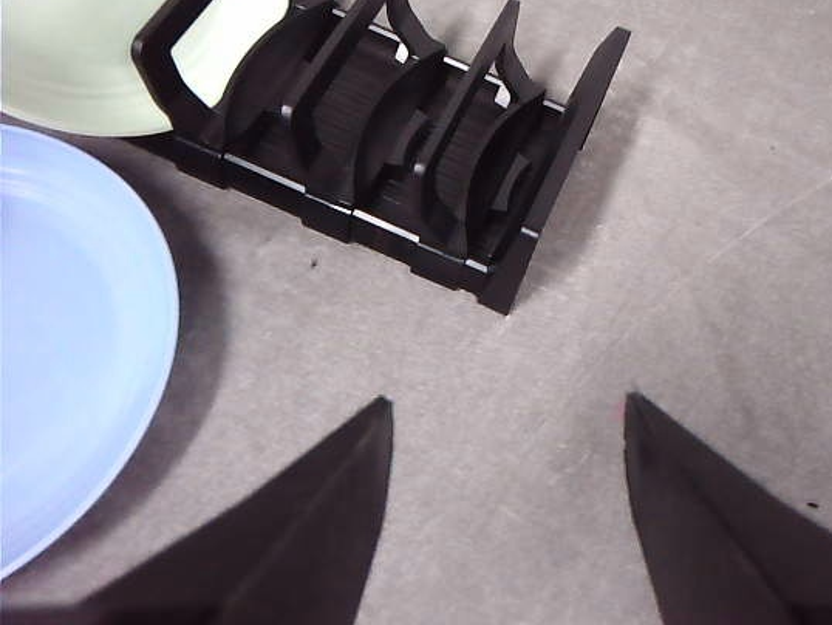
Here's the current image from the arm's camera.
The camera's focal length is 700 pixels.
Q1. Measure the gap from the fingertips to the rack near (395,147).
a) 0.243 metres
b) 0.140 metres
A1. a)

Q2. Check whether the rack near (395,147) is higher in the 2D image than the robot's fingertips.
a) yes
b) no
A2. a)

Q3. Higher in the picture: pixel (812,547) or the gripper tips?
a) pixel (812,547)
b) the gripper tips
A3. b)

